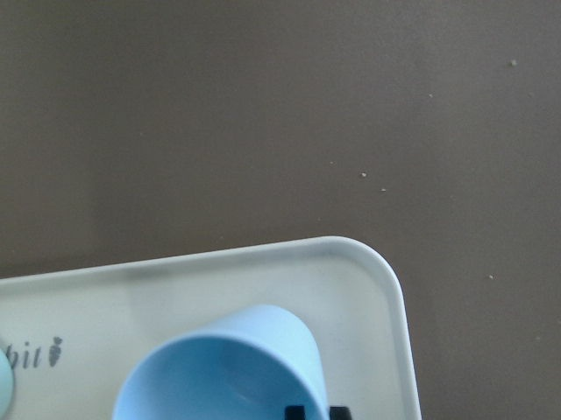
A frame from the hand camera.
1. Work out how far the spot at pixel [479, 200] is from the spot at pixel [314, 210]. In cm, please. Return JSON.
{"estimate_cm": 8.6}
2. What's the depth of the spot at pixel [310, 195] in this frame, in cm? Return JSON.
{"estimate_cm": 22.1}
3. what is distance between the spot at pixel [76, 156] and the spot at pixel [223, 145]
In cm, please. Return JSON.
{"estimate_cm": 8.9}
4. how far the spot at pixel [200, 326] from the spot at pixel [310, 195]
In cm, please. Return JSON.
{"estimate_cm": 9.4}
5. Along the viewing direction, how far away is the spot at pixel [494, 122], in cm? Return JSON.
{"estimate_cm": 21.1}
